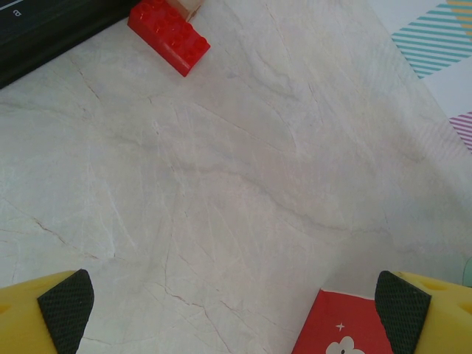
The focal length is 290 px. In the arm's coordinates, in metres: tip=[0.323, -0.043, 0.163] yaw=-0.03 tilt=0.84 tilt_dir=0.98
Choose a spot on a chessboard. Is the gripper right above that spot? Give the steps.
Chessboard: at (44, 37)
Spot straight below the gripper: (133, 264)
Error right in the picture ~ -0.073 m
Error up in the picture ~ 0.149 m
Picture right, in the arm's axes = (cos(yaw), sin(yaw)) = (cos(-0.03), sin(-0.03)) = (1.000, -0.030)
Picture up, in the arm's axes = (-sin(yaw), cos(yaw)) = (0.030, 1.000)
Move = error right * picture right + error up * picture up = -0.073 * (1.000, -0.030) + 0.149 * (0.030, 1.000) = (-0.069, 0.151) m
New position = tip + move = (0.323, -0.043) + (-0.069, 0.151) = (0.254, 0.108) m
Length of the move = sqrt((-0.069)**2 + 0.151**2) = 0.166 m
Lined up (within 0.02 m)? 0.166 >= 0.02, so no
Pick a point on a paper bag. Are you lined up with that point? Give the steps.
Paper bag: at (343, 332)
Spot straight below the gripper: (133, 264)
Error right in the picture ~ 0.161 m
Error up in the picture ~ -0.058 m
Picture right, in the arm's axes = (cos(yaw), sin(yaw)) = (cos(-0.03), sin(-0.03)) = (1.000, -0.030)
Picture up, in the arm's axes = (-sin(yaw), cos(yaw)) = (0.030, 1.000)
Move = error right * picture right + error up * picture up = 0.161 * (1.000, -0.030) + (-0.058) * (0.030, 1.000) = (0.159, -0.063) m
New position = tip + move = (0.323, -0.043) + (0.159, -0.063) = (0.482, -0.106) m
Length of the move = sqrt(0.159**2 + (-0.063)**2) = 0.171 m
Lined up (within 0.02 m)? 0.171 >= 0.02, so no
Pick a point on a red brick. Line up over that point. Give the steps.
Red brick: at (170, 35)
Spot straight below the gripper: (133, 264)
Error right in the picture ~ 0.012 m
Error up in the picture ~ 0.185 m
Picture right, in the arm's axes = (cos(yaw), sin(yaw)) = (cos(-0.03), sin(-0.03)) = (1.000, -0.030)
Picture up, in the arm's axes = (-sin(yaw), cos(yaw)) = (0.030, 1.000)
Move = error right * picture right + error up * picture up = 0.012 * (1.000, -0.030) + 0.185 * (0.030, 1.000) = (0.018, 0.185) m
New position = tip + move = (0.323, -0.043) + (0.018, 0.185) = (0.341, 0.142) m
Length of the move = sqrt(0.018**2 + 0.185**2) = 0.186 m
Lined up already (within 0.02 m)? 0.186 >= 0.02, so no
